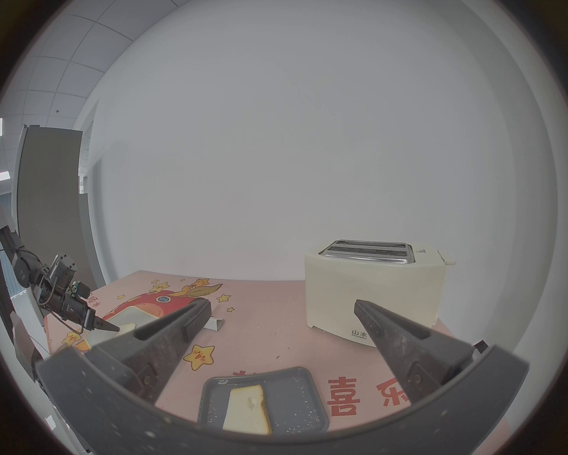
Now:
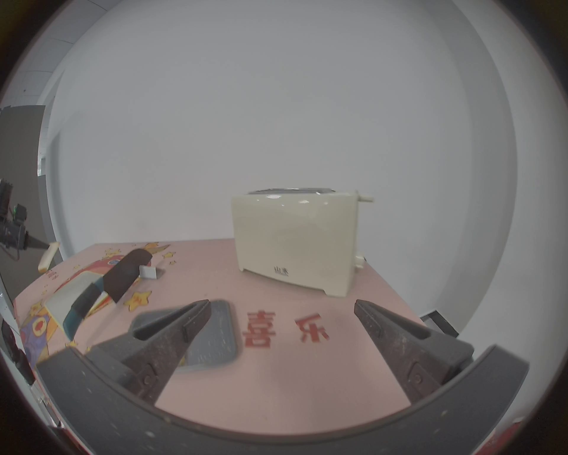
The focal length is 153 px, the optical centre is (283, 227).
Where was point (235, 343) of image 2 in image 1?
moved
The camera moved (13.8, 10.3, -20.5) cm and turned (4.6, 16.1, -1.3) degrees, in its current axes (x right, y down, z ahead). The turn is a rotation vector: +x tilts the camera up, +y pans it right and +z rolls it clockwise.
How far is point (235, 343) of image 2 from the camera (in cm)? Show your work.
Same point in image 1: it moved, so can't triangulate
Depth ≈ 16.5 cm
